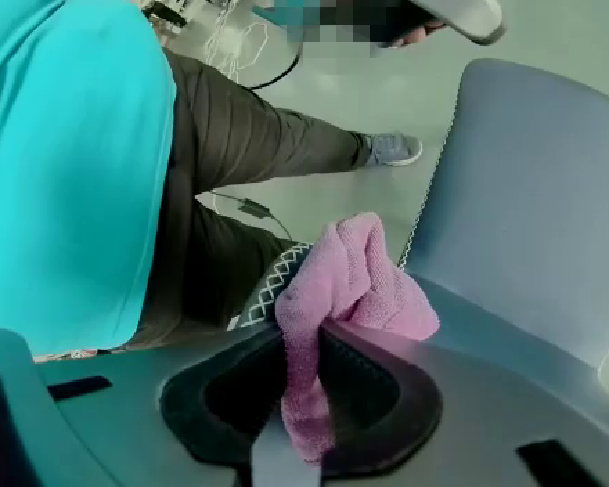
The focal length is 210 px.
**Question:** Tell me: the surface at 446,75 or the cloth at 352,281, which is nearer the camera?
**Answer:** The closer one is the cloth at 352,281.

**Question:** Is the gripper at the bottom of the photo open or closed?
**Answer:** It is closed around a piece of pink fabric.

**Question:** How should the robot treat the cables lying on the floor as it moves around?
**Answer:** Avoid snagging or rolling over them

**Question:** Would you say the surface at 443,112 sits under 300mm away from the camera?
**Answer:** no

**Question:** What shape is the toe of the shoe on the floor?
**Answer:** Rounded

